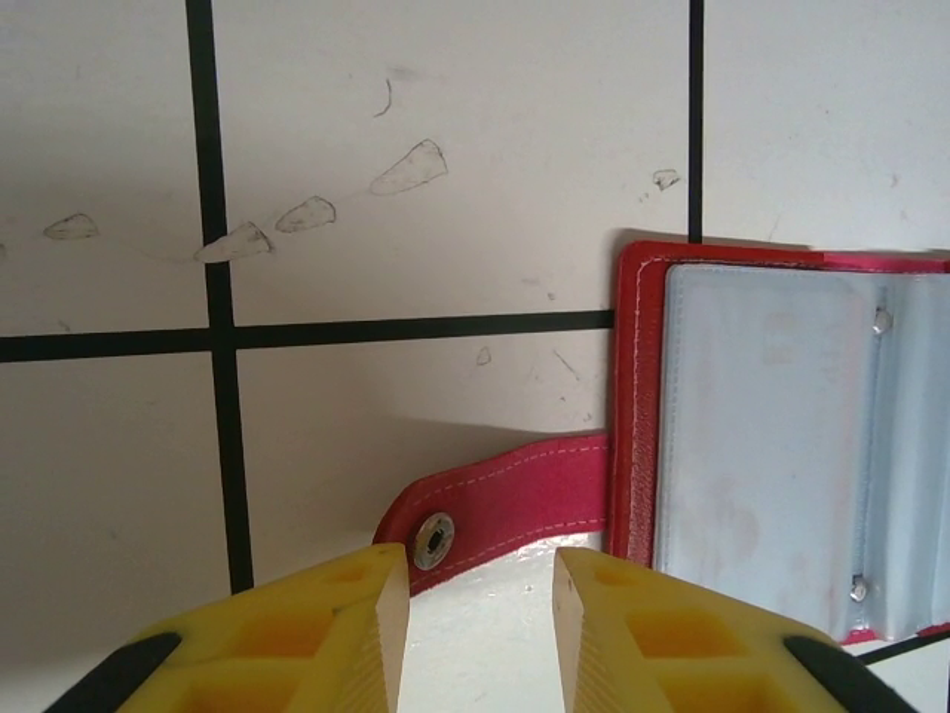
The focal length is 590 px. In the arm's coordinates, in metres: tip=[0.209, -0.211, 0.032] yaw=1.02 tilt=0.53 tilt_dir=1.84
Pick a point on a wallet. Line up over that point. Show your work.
Wallet: at (769, 467)
Where the gripper would land: (436, 525)
Gap right in the image ≈ 0.079 m
Gap up in the image ≈ 0.005 m
Image right, in the arm's axes = (cos(yaw), sin(yaw)) = (cos(1.02), sin(1.02)) = (0.523, 0.852)
Image up, in the arm's axes = (-sin(yaw), cos(yaw)) = (-0.852, 0.523)
Move = gap right × image right + gap up × image up = 0.079 × (0.523, 0.852) + 0.005 × (-0.852, 0.523) = (0.037, 0.070) m
New position = tip + move = (0.209, -0.211) + (0.037, 0.070) = (0.246, -0.141) m
Distance to move = √(0.037² + 0.070²) = 0.079 m
Lined up already (within 0.02 m)? 0.079 ≥ 0.02, so no
